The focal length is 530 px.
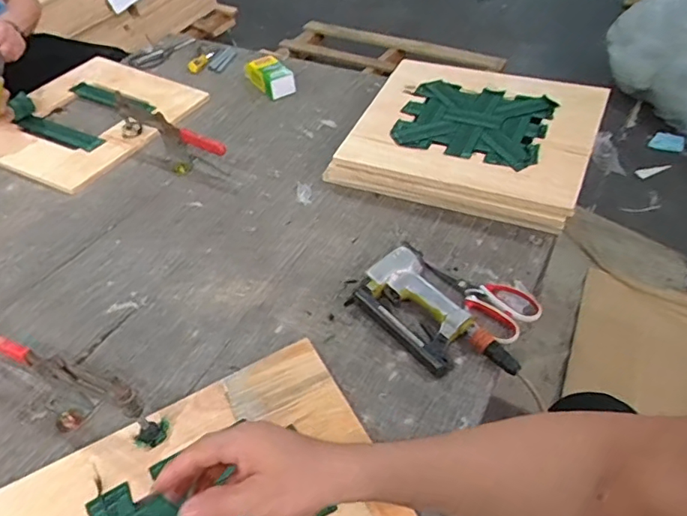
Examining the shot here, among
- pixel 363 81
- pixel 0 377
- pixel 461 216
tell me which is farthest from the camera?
pixel 363 81

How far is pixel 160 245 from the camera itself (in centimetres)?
92.0

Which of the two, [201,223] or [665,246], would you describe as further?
[665,246]

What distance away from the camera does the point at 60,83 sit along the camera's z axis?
133.0 cm

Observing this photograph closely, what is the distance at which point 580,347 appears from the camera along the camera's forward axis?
4.376 feet

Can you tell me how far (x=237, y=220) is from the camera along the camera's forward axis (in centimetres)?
95.8

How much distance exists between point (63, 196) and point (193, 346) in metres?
0.495

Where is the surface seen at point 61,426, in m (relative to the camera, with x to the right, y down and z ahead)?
(-0.365, 0.218, 0.688)

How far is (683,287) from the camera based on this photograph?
141.0 centimetres

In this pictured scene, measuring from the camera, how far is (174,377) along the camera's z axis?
0.727 m

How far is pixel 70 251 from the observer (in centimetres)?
93.7

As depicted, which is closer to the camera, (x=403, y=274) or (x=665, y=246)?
(x=403, y=274)

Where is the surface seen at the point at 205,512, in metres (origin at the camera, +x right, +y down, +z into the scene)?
(-0.109, 0.201, 0.418)

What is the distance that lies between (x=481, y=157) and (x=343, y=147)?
9.68 inches

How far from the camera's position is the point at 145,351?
76.5cm

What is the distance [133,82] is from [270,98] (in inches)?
14.27

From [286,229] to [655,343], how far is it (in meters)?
0.978

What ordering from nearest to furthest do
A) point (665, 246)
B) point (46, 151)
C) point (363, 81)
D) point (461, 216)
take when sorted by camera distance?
point (461, 216)
point (46, 151)
point (363, 81)
point (665, 246)

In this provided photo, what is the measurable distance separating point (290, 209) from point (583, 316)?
869 millimetres

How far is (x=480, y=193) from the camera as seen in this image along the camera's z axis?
870mm

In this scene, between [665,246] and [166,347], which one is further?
[665,246]

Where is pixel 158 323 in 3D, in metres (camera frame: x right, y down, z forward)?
(-0.281, 0.100, 0.806)

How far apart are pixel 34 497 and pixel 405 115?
842 mm
